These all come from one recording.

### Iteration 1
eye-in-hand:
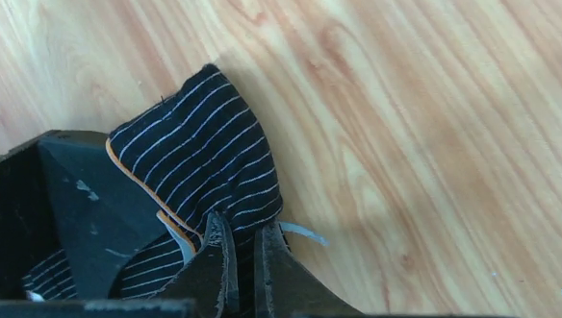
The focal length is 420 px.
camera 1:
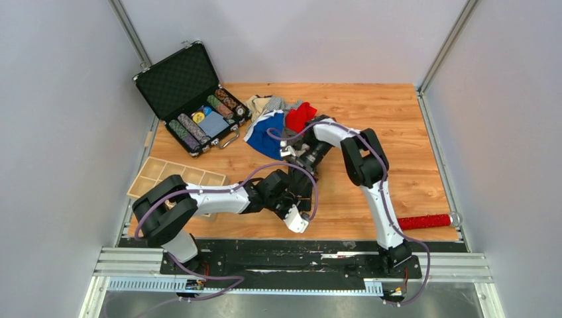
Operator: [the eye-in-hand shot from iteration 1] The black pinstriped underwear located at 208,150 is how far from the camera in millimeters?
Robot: 141 mm

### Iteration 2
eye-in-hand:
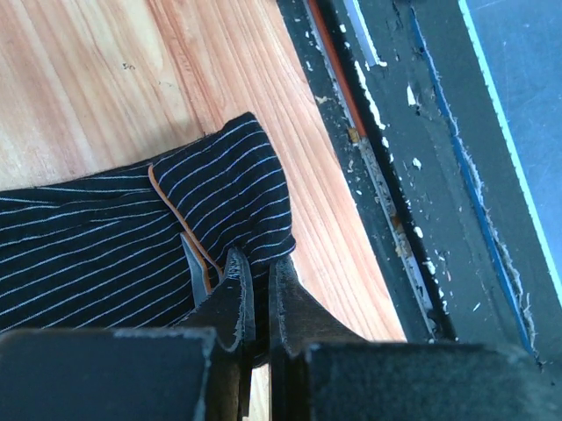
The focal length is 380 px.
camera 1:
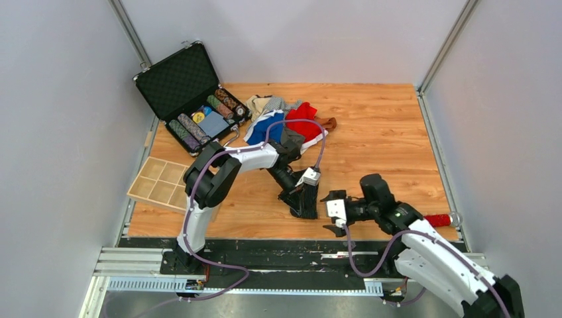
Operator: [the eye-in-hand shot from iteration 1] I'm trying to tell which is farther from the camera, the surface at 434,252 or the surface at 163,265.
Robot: the surface at 163,265
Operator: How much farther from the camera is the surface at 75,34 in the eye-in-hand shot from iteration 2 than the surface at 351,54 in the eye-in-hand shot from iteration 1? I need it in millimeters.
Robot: 21 mm
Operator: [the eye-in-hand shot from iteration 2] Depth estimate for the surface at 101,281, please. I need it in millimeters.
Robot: 137 mm
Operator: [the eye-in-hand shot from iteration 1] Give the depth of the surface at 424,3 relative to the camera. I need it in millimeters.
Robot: 113 mm
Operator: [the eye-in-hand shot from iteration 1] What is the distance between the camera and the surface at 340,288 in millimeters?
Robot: 152 mm
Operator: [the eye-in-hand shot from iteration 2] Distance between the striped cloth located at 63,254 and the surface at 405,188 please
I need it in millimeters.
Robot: 186 mm
